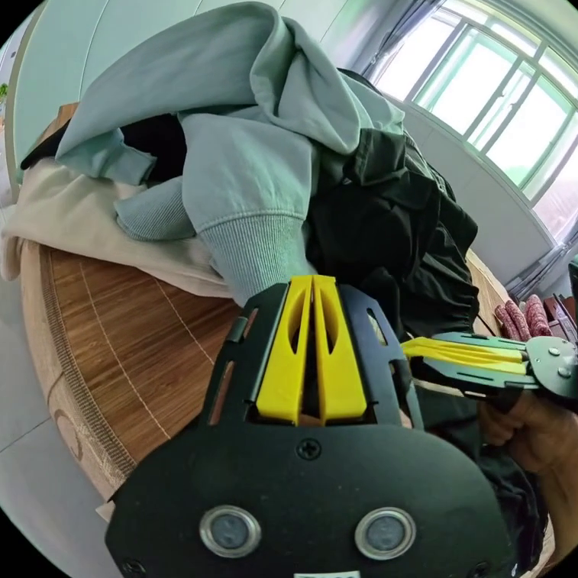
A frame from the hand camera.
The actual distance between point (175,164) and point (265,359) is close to 0.334 m.
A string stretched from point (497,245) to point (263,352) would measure 2.529 m.
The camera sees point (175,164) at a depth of 0.273 m.
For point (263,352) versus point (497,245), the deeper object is point (497,245).
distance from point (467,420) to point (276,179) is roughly 0.448 m
